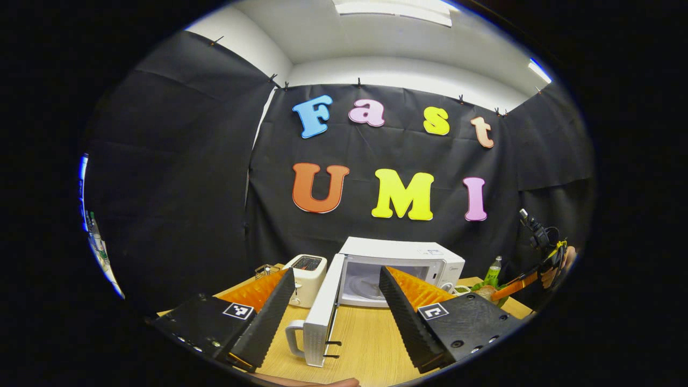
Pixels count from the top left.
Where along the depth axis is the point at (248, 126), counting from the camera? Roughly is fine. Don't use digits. Eight hundred fourteen millimetres.
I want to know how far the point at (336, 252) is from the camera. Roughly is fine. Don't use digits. Eight hundred twenty-two millimetres.
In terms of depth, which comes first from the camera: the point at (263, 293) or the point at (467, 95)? The point at (263, 293).
